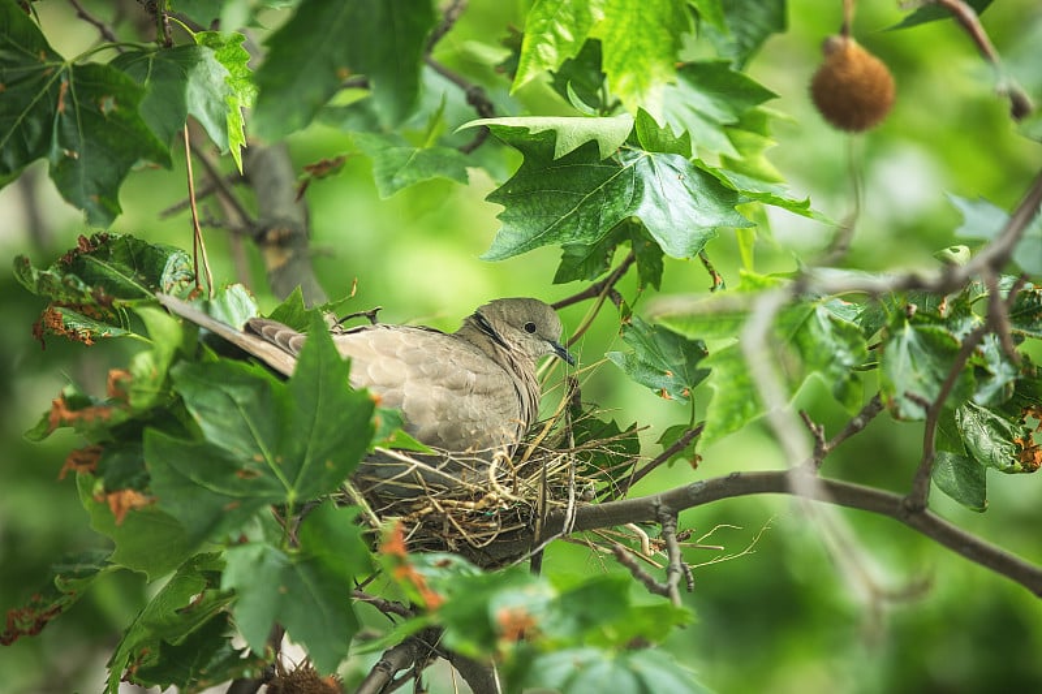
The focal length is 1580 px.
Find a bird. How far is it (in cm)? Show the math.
Position in the image: (429, 384)
Edge pixels: (159, 298), (538, 400)
Size in pixels = √((538 − 159)² + (400 − 298)²) = 392 px
True size ≈ 25.9 cm
Depth = focal length × true size ÷ size in pixels = 1580 × 25.9 ÷ 392 = 104.4 cm
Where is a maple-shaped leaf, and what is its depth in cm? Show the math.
Position in the image: (607, 198)
Edge pixels: (492, 193), (743, 201)
Size in pixels = √((743 − 492)² + (201 − 193)²) = 251 px
True size ≈ 14.8 cm
Depth = focal length × true size ÷ size in pixels = 1580 × 14.8 ÷ 251 = 93.2 cm
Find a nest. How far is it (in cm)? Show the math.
Position in the image: (486, 491)
Edge pixels: (364, 512), (634, 465)
Size in pixels = √((634 − 364)² + (512 − 465)²) = 274 px
True size ≈ 17.2 cm
Depth = focal length × true size ÷ size in pixels = 1580 × 17.2 ÷ 274 = 99.2 cm
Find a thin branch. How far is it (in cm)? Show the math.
Position in the image: (196, 222)
Edge pixels: (185, 124), (210, 297)
Size in pixels = √((210 − 185)² + (297 − 124)²) = 175 px
True size ≈ 10.2 cm
Depth = focal length × true size ÷ size in pixels = 1580 × 10.2 ÷ 175 = 92.1 cm
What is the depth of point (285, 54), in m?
0.72
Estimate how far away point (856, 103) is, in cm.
99.8
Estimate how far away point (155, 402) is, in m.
0.79
